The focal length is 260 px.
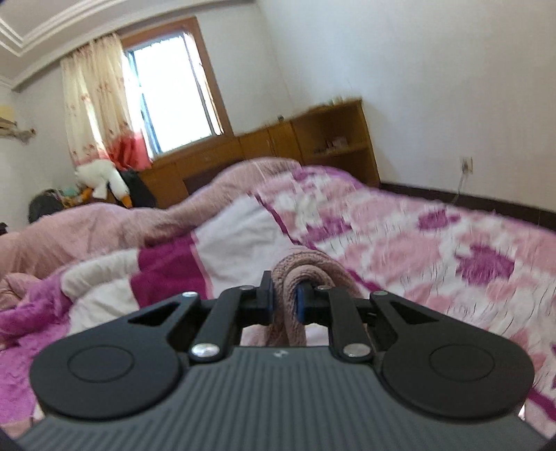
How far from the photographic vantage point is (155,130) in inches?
95.97

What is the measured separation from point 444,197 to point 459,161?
254 millimetres

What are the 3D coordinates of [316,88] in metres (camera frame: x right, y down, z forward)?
(0.311, -1.146, 2.132)

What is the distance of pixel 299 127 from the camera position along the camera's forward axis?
2.053m

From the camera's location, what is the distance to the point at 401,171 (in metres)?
1.654

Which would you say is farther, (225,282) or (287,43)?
(287,43)

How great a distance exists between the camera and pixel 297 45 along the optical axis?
6.815ft

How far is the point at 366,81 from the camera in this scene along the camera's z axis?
5.199 ft

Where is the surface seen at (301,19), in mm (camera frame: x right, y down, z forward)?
(175, -1765, 1837)

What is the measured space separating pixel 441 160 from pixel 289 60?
1.831 meters

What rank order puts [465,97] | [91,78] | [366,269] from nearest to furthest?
[366,269]
[465,97]
[91,78]

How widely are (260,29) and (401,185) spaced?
2.299 m

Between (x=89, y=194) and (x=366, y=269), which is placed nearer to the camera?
(x=366, y=269)

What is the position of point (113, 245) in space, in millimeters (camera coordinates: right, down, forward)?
(-517, 95, 670)

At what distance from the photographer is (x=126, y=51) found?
2011mm

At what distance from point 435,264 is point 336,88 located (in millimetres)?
1954

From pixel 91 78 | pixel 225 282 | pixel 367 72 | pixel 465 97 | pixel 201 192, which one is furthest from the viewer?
pixel 91 78

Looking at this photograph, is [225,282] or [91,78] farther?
[91,78]

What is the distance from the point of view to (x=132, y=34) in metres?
1.957

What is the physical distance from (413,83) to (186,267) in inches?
59.93

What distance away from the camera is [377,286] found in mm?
320

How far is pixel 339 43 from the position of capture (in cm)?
162.0

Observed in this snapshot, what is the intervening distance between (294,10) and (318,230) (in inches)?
91.87
